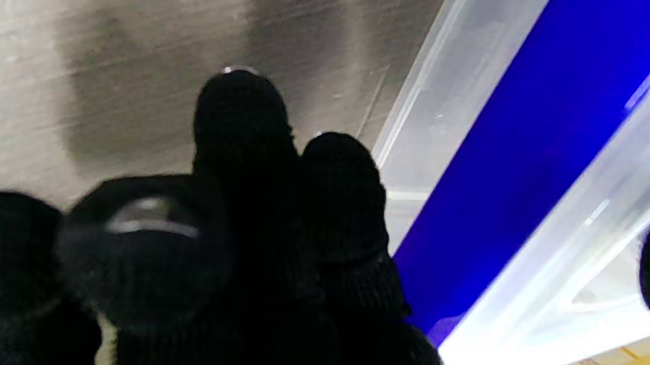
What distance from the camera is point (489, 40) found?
0.538 ft

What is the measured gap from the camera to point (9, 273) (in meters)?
0.063

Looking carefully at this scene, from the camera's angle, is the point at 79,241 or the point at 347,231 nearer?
the point at 79,241

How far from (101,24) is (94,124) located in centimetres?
2.8

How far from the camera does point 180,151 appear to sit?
0.443ft

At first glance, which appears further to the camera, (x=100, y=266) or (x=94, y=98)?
(x=94, y=98)

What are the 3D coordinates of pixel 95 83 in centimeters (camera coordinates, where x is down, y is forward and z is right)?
(-2.5, 11.0, -5.9)

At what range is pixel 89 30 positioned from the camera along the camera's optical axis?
0.332 ft

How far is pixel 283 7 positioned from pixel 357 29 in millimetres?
26

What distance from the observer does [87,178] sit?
0.126 m

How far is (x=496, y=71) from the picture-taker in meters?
0.175

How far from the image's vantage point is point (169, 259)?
0.207 feet

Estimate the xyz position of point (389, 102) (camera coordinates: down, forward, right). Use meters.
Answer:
(-0.028, 0.162, 0.021)

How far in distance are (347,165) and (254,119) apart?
0.072ft

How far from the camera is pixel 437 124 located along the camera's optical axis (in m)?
0.178

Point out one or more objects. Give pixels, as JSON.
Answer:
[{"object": "blue lid", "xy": [535, 94]}]

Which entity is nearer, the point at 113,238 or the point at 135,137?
the point at 113,238
